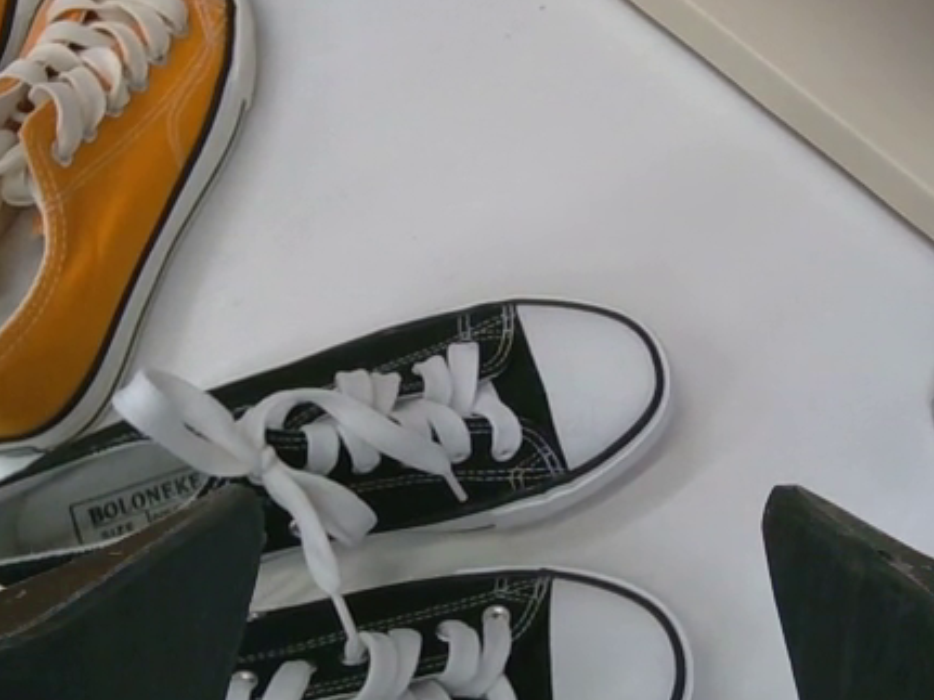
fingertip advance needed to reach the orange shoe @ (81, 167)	18.0 cm
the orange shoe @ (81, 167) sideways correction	left by 15.9 cm
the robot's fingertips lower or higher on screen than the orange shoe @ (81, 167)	lower
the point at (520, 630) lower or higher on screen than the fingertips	lower
